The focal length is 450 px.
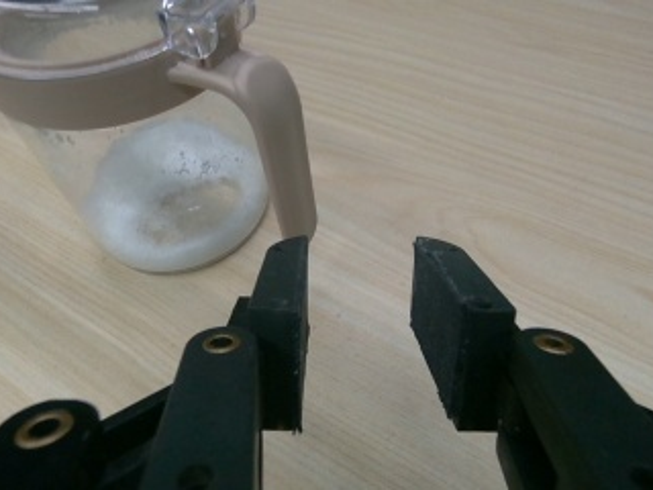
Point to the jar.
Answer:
(158, 174)

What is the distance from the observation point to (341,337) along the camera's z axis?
163 millimetres

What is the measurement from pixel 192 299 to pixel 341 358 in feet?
0.21

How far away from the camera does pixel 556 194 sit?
0.20m

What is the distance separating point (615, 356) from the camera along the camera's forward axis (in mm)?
156

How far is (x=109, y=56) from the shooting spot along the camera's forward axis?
0.12m

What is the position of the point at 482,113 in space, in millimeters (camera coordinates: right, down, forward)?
(84, -71, 238)

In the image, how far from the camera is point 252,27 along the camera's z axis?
0.982 ft

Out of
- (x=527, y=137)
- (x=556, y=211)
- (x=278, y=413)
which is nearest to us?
(x=278, y=413)

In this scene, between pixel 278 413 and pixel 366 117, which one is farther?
pixel 366 117

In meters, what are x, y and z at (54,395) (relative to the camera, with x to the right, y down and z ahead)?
(-0.095, 0.052, 0.153)

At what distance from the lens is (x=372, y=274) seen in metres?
0.18

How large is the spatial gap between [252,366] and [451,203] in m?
0.16

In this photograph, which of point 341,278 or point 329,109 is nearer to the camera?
point 341,278

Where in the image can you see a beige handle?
(284, 143)

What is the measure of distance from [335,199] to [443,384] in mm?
132

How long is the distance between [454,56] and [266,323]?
0.25m

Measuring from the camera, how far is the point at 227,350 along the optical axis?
6.7cm

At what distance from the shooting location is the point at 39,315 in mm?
172
